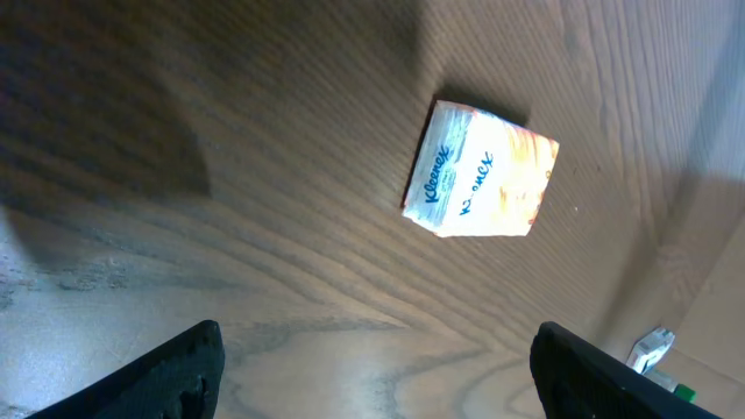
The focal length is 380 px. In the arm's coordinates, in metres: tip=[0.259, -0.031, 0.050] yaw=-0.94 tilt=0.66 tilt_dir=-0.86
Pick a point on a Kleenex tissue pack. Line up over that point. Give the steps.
Kleenex tissue pack: at (480, 184)
Going straight down, the gripper lands at: (268, 245)
Gap right in the picture ≈ 0.080 m
Gap up in the picture ≈ 0.017 m
Picture right, in the arm's axes = (cos(yaw), sin(yaw)) = (cos(-0.94), sin(-0.94)) = (0.590, -0.808)
Picture up, in the arm's axes = (-sin(yaw), cos(yaw)) = (0.808, 0.590)
Move = gap right * picture right + gap up * picture up = 0.080 * (0.590, -0.808) + 0.017 * (0.808, 0.590) = (0.061, -0.055) m
Goal = tip + move = (0.259, -0.031) + (0.061, -0.055) = (0.320, -0.086) m
Distance to move = sqrt(0.061^2 + (-0.055)^2) = 0.082 m
Already lined up (within 0.02 m)? 0.082 >= 0.02, so no
